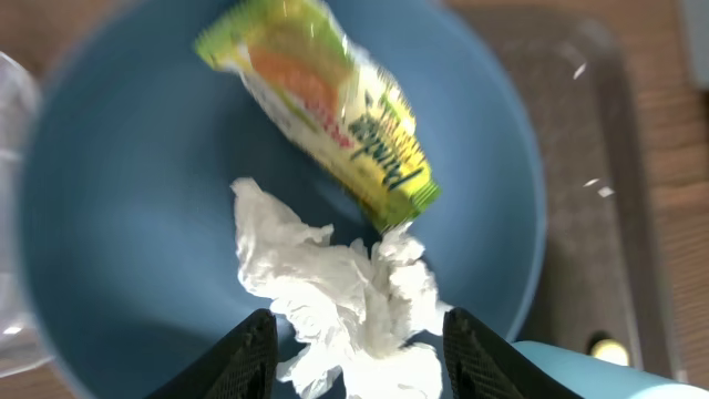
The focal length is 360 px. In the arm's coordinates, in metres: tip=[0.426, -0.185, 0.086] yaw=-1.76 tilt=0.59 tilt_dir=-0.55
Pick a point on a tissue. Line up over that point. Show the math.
Tissue: pixel (356, 299)
Where the gripper would land: (323, 294)
Offset right in the image ≈ 0.014 m
Offset up in the image ≈ -0.002 m
Image right, in the arm's axes = (cos(yaw), sin(yaw)) = (cos(-1.76), sin(-1.76)) = (-0.188, -0.982)
Image up, in the arm's axes = (-sin(yaw), cos(yaw)) = (0.982, -0.188)
Move = offset right × image right + offset up × image up = 0.014 × (-0.188, -0.982) + (-0.002) × (0.982, -0.188) = (-0.005, -0.013) m
Target = tip + move = (0.426, -0.185) + (-0.005, -0.013) = (0.421, -0.198) m
Length of the move = √((-0.005)² + (-0.013)²) = 0.014 m
Already lined up (within 0.02 m)? 0.014 < 0.02, so yes
